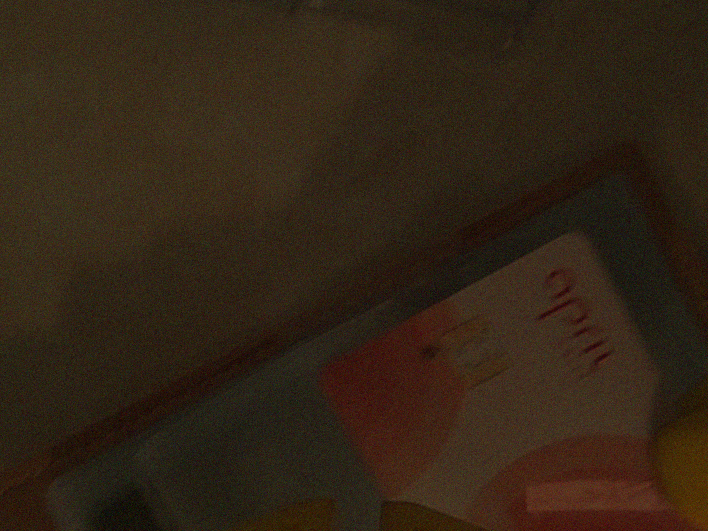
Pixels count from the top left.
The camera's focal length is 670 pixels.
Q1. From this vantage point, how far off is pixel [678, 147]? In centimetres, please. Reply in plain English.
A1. Approximately 17.5 centimetres.

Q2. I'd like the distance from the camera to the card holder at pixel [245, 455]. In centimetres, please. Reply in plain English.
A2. About 11.2 centimetres from the camera.

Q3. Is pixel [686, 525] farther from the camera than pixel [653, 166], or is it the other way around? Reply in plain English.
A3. Pixel [653, 166] is deeper.

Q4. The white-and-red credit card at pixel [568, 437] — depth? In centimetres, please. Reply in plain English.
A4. About 11.8 centimetres.

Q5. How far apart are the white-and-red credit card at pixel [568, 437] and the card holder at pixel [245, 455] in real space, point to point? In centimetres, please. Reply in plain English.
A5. About 5.7 centimetres, straight-line.

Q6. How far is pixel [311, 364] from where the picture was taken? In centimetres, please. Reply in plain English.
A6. It's about 12.3 centimetres away.

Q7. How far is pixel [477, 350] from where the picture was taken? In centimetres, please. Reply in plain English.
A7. Pixel [477, 350] sits about 11.8 centimetres away.

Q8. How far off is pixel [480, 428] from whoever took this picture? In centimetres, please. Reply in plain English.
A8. Looks like 11.8 centimetres.

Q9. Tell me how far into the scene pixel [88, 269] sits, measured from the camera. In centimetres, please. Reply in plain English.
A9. About 11.8 centimetres.

